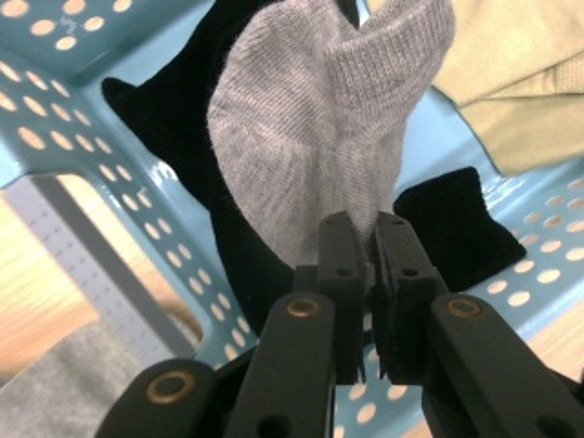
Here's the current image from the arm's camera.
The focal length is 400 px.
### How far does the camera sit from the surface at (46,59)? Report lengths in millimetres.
It's about 178mm away.

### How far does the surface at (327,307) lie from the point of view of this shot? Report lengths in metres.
The camera is 0.072m from the surface at (327,307).

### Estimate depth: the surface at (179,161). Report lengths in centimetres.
Somewhere near 18.6cm.

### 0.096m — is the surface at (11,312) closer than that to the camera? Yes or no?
No

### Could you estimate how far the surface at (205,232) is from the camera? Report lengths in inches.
The camera is 8.2in from the surface at (205,232).

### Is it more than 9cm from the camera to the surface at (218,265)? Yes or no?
Yes

